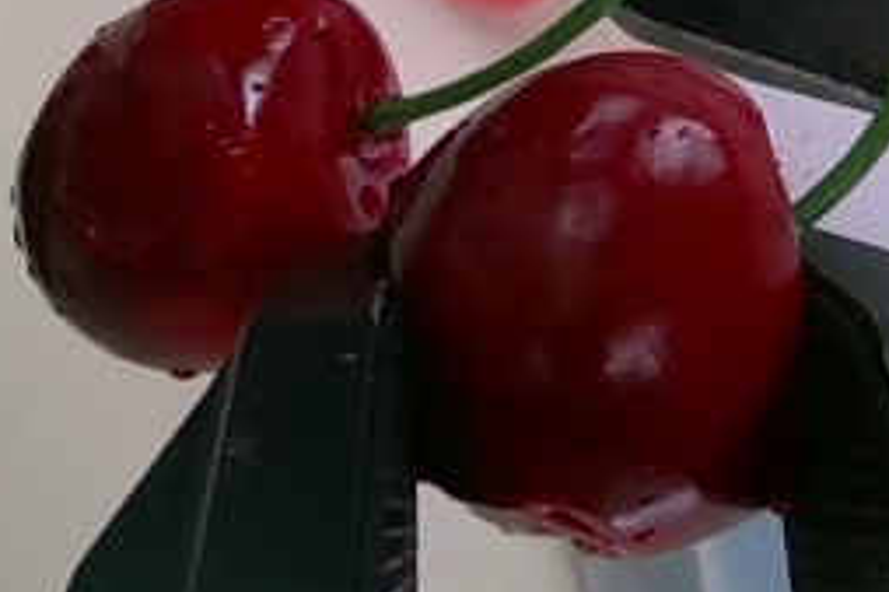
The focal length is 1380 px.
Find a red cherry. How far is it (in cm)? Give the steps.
Pixel: (204, 159)
Opposite edges: (46, 292), (369, 23)
Size in pixels = √((369 - 46)² + (292 - 23)²) = 420 px
Physical size ≈ 3.2 cm
Distance from the camera = focal length × physical size / size in pixels = 1380 × 3.2 / 420 = 10.5 cm
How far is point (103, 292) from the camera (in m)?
0.101
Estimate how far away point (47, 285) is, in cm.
10.4
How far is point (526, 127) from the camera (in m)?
0.082
